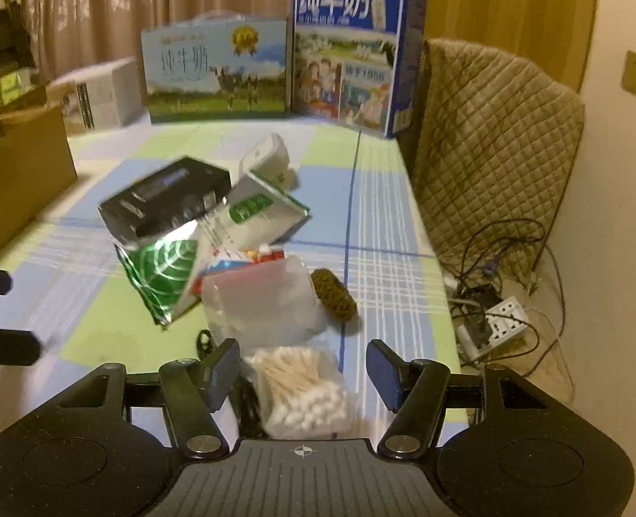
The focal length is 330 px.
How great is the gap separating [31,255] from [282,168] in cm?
32.7

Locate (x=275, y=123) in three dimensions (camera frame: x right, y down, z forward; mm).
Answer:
(-77, -249, 590)

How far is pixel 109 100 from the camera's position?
534 mm

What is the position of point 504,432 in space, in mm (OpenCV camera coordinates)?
(38, 35, 54)

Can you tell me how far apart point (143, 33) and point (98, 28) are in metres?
1.299

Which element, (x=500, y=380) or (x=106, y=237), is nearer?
(x=500, y=380)

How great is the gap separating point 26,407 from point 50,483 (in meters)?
0.236

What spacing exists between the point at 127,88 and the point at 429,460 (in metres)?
0.784

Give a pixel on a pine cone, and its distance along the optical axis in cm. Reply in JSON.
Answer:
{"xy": [332, 298], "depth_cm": 23.9}

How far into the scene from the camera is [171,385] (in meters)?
0.077

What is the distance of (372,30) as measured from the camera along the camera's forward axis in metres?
0.453

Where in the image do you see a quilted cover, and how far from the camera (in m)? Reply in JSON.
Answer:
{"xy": [484, 155], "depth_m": 0.635}

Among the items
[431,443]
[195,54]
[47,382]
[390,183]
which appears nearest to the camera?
[431,443]

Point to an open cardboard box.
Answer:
[1, 178]

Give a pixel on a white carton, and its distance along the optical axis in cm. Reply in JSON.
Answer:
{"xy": [100, 92], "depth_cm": 51.7}

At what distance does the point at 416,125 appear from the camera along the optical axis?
621mm

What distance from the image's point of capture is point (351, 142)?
53.8 centimetres

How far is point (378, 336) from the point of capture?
25.6 cm

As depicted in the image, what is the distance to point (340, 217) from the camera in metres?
0.372

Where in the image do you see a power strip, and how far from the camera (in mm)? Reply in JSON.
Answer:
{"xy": [498, 319], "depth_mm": 596}

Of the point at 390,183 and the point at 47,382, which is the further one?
the point at 390,183

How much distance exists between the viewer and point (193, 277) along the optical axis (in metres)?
0.262
